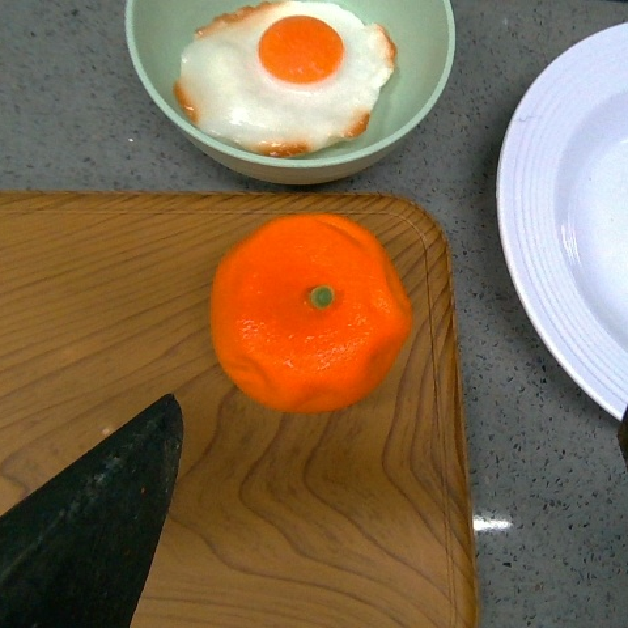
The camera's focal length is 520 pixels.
Question: Exercise: find the lateral displacement from the fingertips to the orange near (x=310, y=312). Give it in m.
Answer: 0.022 m left

Question: How far does the TCP still need to travel forward to reach the level of the orange near (x=310, y=312) in m?
Answer: 0.071 m

